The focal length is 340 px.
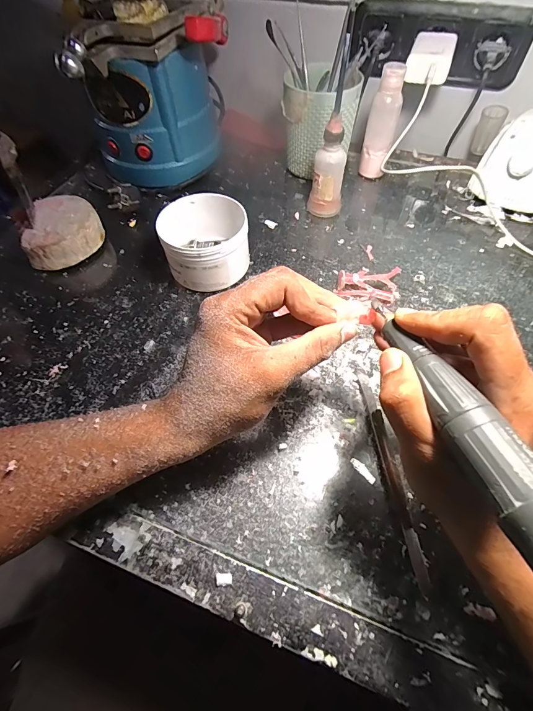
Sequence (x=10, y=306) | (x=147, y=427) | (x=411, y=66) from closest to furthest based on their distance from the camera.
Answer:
(x=147, y=427)
(x=10, y=306)
(x=411, y=66)

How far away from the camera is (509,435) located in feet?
0.46

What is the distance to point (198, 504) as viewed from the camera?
260mm

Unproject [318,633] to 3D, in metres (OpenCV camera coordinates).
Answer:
(0.033, 0.177, 0.219)

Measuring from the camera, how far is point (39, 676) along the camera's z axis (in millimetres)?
371

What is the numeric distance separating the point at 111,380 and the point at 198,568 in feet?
0.58

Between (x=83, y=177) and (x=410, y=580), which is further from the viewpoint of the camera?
(x=83, y=177)

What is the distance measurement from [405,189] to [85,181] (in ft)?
1.50

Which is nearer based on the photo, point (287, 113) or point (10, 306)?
point (10, 306)

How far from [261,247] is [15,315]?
0.919 ft

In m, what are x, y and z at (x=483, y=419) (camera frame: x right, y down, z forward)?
(0.093, 0.027, 0.147)

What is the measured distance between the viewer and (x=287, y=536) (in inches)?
9.73

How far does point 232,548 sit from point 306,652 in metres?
0.07

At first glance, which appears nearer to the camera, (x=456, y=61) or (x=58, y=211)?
(x=58, y=211)

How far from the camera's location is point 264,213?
1.489ft

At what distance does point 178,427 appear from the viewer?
0.22m

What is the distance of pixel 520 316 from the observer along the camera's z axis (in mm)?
355

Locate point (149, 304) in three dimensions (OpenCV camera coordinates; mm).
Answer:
(-125, -54, 370)

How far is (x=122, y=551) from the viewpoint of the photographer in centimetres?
24.6

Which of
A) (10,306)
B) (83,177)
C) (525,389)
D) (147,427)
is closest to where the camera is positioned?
(525,389)

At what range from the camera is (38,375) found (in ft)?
1.07

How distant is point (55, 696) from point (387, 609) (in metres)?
0.37

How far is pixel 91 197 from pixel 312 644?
562 millimetres
